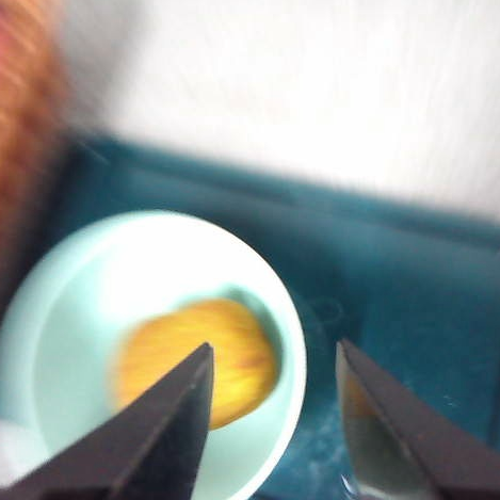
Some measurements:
Q1. What is the separation between the fingertips and the bowl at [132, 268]? Roughly is fine.
A1. Approximately 129 millimetres

